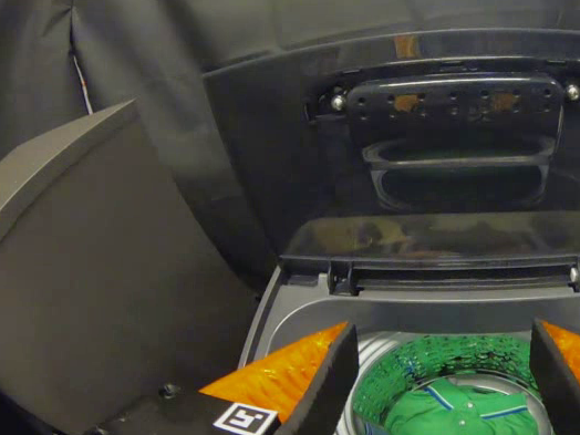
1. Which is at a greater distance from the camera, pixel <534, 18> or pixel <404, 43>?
pixel <534, 18>
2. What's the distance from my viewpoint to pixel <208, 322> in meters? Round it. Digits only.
0.37
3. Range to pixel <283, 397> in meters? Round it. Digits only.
0.10
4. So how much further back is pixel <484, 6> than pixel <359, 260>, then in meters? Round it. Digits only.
0.19
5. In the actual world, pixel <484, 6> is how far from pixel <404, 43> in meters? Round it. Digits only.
0.58
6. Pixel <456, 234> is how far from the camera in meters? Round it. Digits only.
0.28
